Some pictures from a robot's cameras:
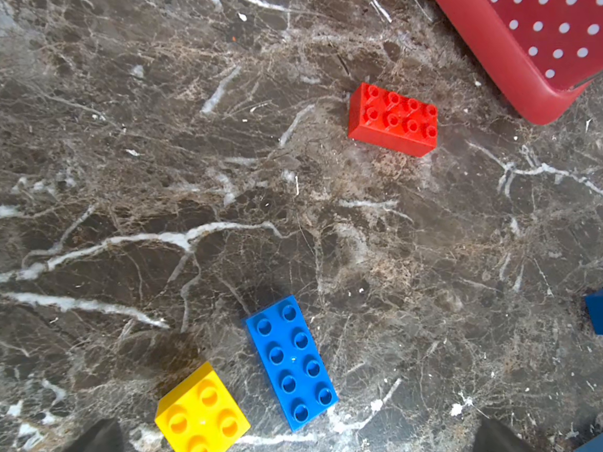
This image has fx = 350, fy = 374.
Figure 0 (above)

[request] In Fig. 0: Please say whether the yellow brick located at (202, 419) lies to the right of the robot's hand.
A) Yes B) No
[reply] B
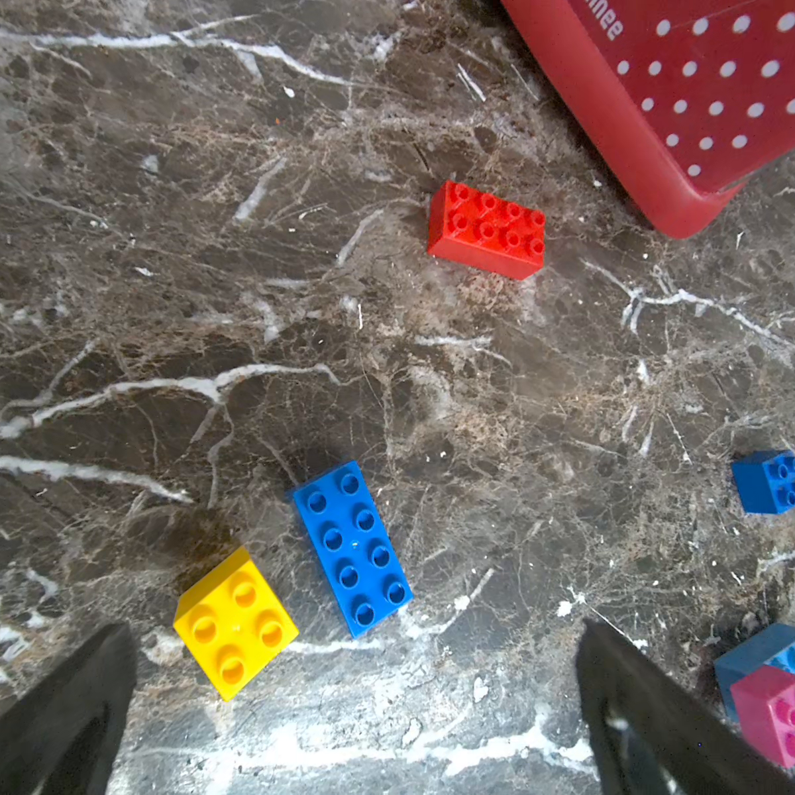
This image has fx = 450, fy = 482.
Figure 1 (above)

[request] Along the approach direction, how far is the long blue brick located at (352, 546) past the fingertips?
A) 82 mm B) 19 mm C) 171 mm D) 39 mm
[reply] A
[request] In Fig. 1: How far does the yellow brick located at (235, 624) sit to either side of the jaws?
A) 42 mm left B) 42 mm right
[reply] A
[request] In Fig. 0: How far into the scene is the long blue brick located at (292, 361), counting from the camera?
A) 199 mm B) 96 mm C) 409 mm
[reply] A
